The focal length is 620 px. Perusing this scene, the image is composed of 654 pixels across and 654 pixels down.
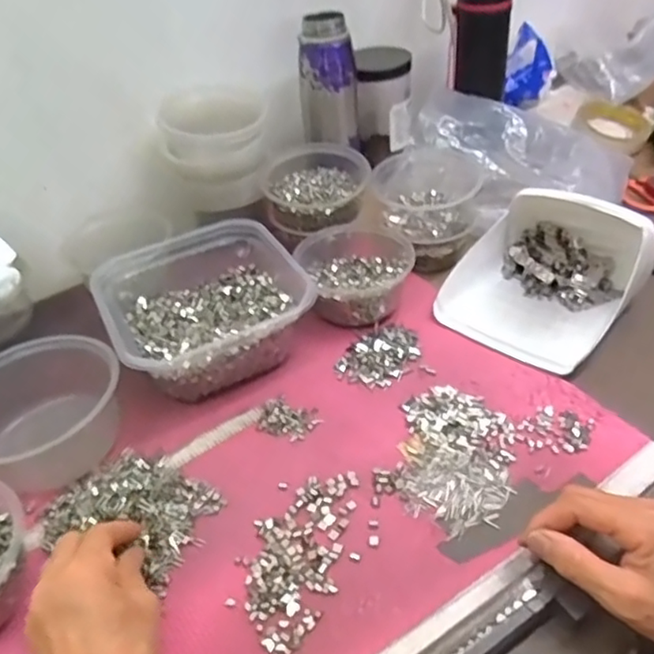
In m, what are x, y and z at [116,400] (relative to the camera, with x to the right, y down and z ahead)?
(-0.175, 0.061, 0.514)

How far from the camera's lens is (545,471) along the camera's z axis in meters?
0.46

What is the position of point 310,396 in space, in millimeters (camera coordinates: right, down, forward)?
(-15, 61, 536)

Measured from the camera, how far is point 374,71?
0.76 metres

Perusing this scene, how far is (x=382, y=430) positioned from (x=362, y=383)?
56 mm

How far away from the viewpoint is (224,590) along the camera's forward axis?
1.353 feet

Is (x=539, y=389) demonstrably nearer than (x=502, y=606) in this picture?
No

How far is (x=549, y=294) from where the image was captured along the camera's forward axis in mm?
608

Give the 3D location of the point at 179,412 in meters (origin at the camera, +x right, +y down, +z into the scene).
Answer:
(-0.127, 0.074, 0.532)

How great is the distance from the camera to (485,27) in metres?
0.76

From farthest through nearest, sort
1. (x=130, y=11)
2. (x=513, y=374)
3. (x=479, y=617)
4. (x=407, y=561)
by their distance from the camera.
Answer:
(x=130, y=11) → (x=513, y=374) → (x=407, y=561) → (x=479, y=617)

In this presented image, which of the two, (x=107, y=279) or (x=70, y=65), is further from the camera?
(x=70, y=65)

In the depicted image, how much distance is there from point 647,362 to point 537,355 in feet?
0.31

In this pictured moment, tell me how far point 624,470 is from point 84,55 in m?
0.64

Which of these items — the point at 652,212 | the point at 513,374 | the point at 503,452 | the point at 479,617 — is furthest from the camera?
the point at 652,212

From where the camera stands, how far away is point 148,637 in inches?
13.32

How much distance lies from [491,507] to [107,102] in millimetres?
564

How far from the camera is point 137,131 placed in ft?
2.28

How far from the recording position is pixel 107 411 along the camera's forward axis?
1.668 feet

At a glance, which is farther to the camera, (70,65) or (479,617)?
(70,65)

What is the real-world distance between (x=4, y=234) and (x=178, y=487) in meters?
0.37

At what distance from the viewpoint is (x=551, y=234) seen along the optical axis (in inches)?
24.99

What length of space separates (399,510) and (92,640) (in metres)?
0.22
